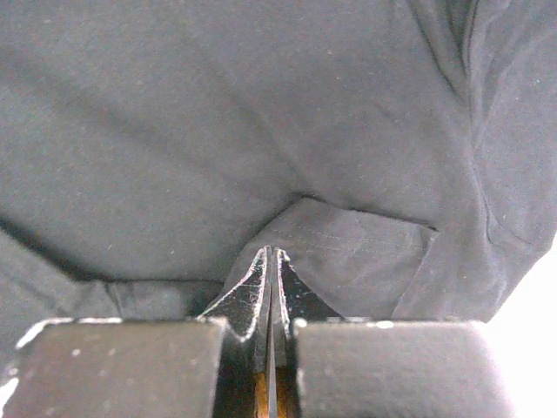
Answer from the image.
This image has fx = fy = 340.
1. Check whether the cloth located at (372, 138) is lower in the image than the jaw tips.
no
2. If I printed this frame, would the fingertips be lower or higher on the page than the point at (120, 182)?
lower
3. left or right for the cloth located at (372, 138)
right
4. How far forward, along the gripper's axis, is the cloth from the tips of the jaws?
~67 millimeters
